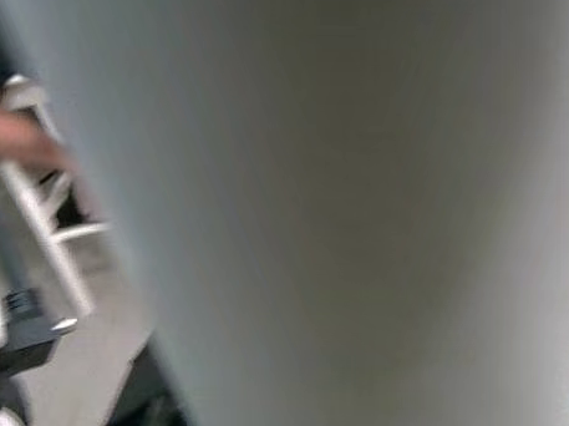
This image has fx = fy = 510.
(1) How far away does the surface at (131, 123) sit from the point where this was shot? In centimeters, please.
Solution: 5.0cm.
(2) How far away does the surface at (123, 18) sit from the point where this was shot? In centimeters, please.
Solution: 4.4cm.
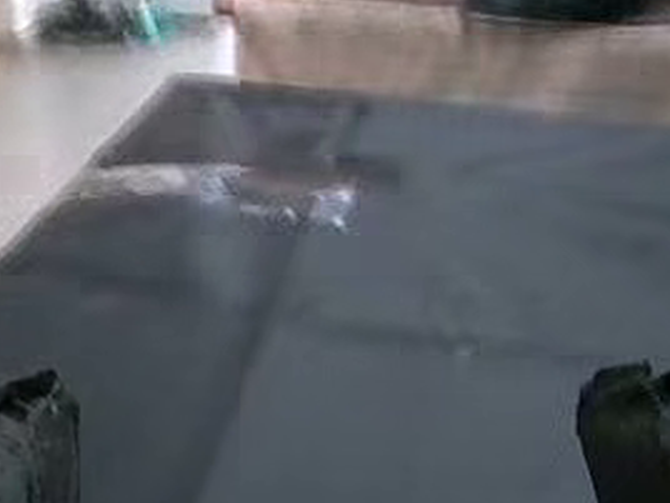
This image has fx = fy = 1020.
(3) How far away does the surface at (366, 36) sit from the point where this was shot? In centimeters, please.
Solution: 108.8cm.
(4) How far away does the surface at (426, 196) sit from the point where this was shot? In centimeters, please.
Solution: 60.2cm.
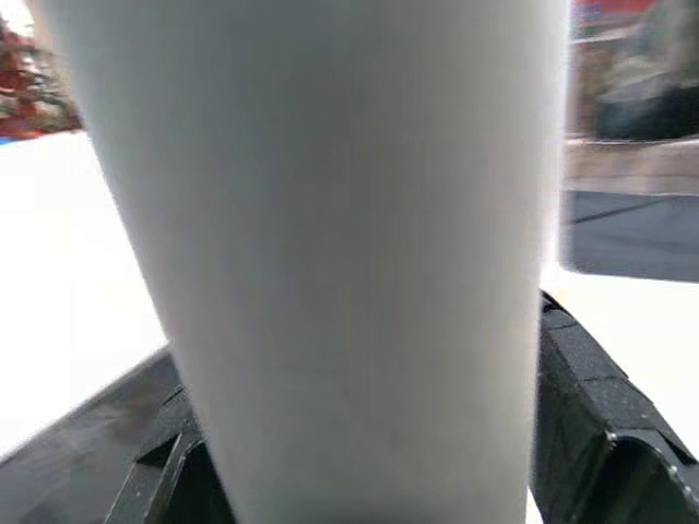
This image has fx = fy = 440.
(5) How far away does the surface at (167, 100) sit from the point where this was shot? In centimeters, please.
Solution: 4.1cm.
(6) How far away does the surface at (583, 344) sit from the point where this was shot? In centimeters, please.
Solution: 6.9cm.
